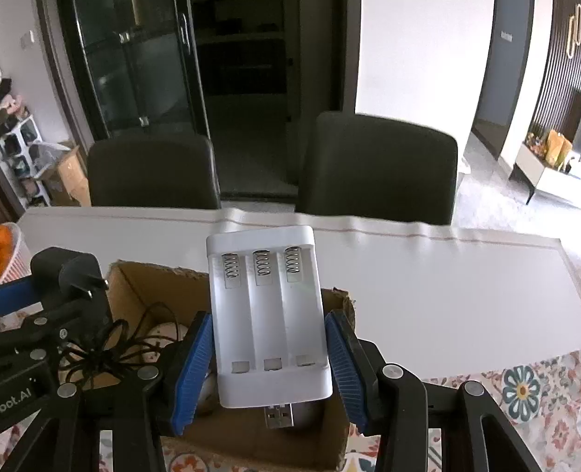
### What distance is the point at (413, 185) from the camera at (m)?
0.634 m.

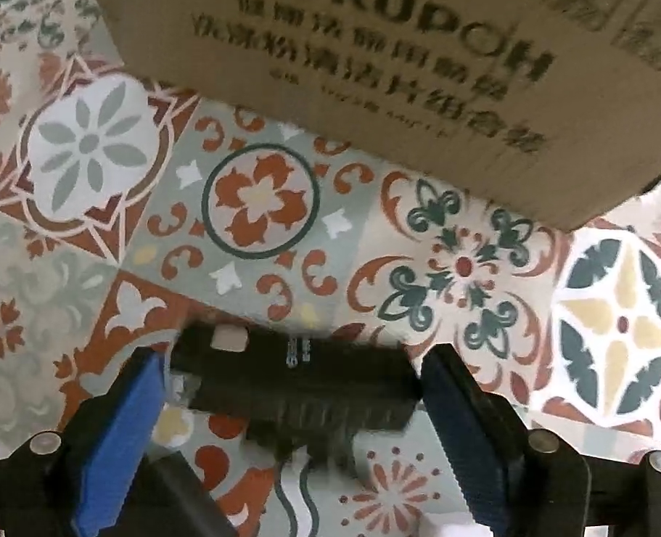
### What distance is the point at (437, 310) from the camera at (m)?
0.182 m.

